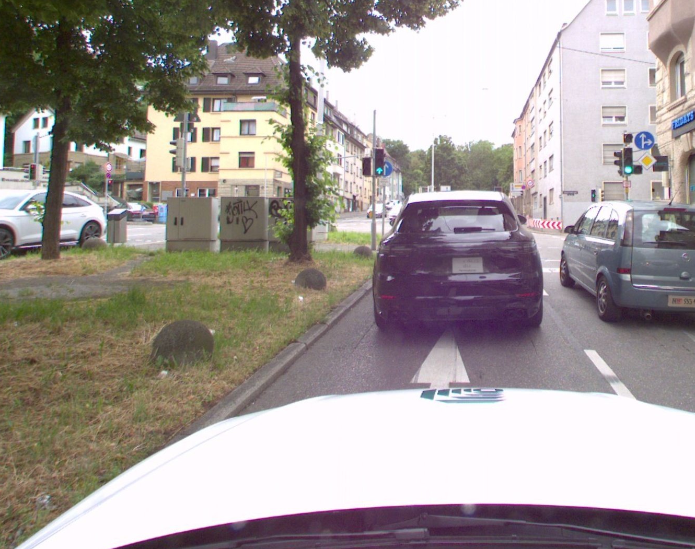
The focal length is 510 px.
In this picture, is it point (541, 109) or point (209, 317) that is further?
point (541, 109)

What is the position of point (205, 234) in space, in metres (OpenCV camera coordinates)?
(-3.35, -1.06, 13.59)

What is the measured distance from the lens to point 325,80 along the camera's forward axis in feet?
33.0

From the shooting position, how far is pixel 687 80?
12.9 metres

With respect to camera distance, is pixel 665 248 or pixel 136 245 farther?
pixel 136 245

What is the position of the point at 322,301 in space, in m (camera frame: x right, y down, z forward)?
(-0.28, 0.34, 7.39)

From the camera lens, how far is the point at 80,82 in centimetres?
1030

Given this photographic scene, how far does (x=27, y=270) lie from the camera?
10.4 meters

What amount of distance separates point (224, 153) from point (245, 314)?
4557 cm

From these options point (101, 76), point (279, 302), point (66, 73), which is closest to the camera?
point (279, 302)

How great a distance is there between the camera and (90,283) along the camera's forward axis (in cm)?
924

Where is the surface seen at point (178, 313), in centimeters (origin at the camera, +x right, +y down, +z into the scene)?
(-178, 38, 631)

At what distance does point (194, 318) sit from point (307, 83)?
589 centimetres

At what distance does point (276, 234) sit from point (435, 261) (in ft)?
20.8

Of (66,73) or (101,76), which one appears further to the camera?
(66,73)

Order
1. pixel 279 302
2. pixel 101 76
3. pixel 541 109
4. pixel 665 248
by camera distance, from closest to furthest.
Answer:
1. pixel 665 248
2. pixel 279 302
3. pixel 101 76
4. pixel 541 109

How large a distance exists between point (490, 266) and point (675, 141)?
13.4 m

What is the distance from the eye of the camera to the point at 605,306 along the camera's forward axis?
6.09 m

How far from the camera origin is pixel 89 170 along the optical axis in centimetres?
6738

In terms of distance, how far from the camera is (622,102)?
103ft

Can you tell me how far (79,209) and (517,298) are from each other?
14211 mm

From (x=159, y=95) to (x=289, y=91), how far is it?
255 centimetres

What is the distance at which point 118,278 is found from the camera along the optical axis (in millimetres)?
9837
